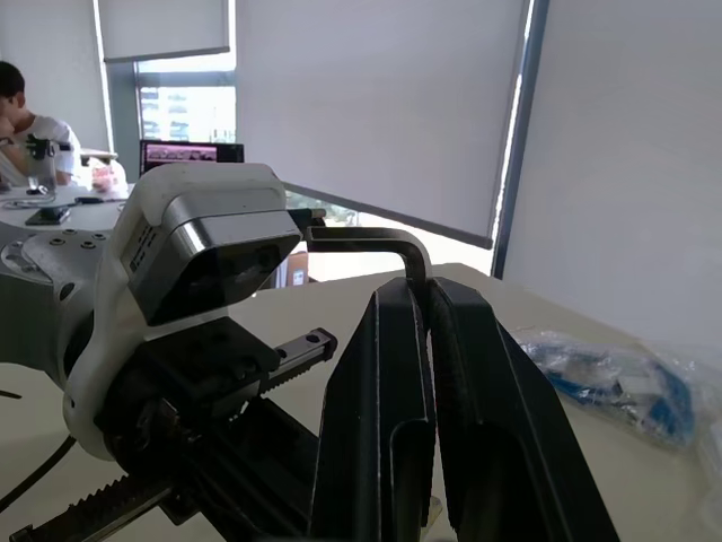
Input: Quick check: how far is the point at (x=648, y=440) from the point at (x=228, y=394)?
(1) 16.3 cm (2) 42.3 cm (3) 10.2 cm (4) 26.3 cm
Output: (2)
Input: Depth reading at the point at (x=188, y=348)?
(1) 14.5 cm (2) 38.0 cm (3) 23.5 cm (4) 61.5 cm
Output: (1)
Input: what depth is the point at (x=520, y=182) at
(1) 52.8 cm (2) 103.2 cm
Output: (2)
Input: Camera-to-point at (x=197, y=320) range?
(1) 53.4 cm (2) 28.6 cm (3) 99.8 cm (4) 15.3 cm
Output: (4)
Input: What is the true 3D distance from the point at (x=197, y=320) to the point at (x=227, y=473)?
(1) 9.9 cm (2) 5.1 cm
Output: (2)
